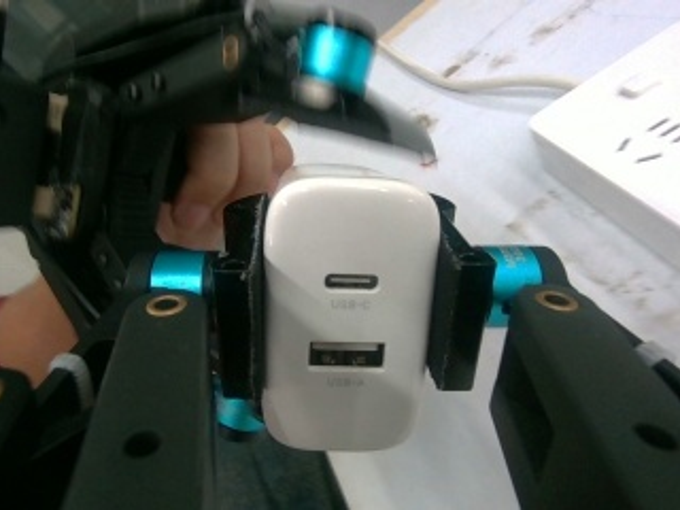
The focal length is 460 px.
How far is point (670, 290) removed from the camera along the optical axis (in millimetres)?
186

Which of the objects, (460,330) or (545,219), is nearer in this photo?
(460,330)

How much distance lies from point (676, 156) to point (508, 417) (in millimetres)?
161

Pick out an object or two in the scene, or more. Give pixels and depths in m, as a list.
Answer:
- charger (349, 324): 0.094 m

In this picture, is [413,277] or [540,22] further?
[540,22]

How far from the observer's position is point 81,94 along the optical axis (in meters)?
0.130

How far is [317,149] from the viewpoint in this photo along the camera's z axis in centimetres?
43.1

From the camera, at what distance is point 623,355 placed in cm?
6.7

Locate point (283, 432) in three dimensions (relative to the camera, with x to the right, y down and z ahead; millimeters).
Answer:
(-12, 38, 99)

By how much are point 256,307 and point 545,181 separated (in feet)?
0.706

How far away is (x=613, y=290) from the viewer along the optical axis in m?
0.198

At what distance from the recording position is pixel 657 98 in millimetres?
211

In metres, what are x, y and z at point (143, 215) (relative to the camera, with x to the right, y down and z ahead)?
(-0.065, -0.013, 0.147)

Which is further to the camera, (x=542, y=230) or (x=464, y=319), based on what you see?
(x=542, y=230)

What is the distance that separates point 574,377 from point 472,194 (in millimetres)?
228

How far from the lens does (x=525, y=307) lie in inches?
3.06

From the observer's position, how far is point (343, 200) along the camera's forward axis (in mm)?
89

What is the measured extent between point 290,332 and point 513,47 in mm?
346
